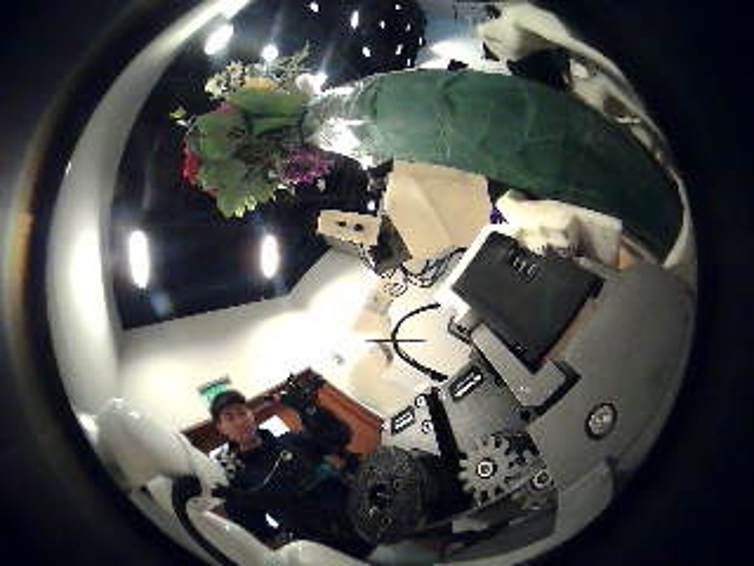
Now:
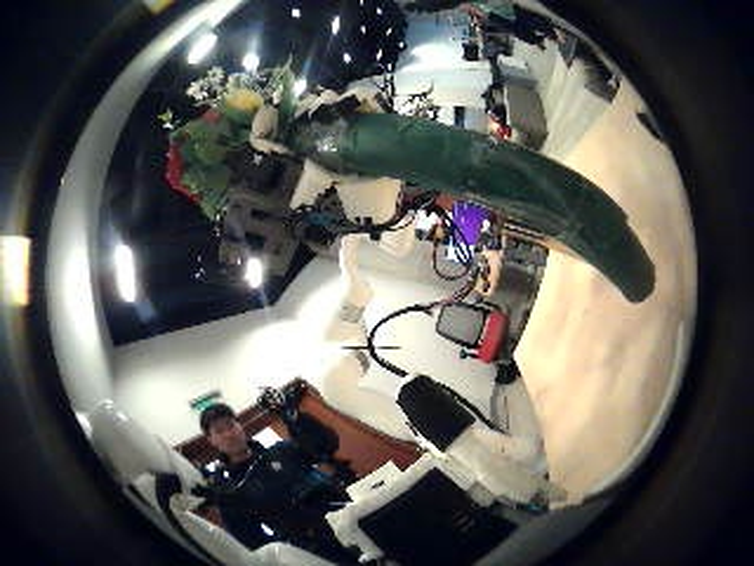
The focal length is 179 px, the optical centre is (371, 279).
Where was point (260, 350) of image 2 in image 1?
[274, 338]
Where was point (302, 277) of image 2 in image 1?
[317, 268]
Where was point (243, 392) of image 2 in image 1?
[255, 379]
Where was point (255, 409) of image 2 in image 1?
[266, 396]
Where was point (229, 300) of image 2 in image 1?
[244, 287]
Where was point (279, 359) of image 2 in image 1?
[292, 348]
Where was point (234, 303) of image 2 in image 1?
[249, 290]
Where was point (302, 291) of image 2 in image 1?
[318, 281]
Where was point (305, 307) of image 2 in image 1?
[321, 297]
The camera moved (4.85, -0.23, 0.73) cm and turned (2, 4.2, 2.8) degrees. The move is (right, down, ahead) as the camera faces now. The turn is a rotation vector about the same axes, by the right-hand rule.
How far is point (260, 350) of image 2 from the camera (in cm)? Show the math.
In image 1: (274, 338)
Lens distortion: too large to triangulate
Estimated depth ≈ 197.3 cm
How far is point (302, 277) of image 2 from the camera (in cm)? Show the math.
In image 1: (317, 268)
Lens distortion: small
Corrected for the turn = (317, 268) rotated by (-2, -4.2, -2.8) degrees = (302, 277)
Parallax in x = 302 - 302 = 0 px, too small to triangulate
Estimated depth ≈ 348.7 cm
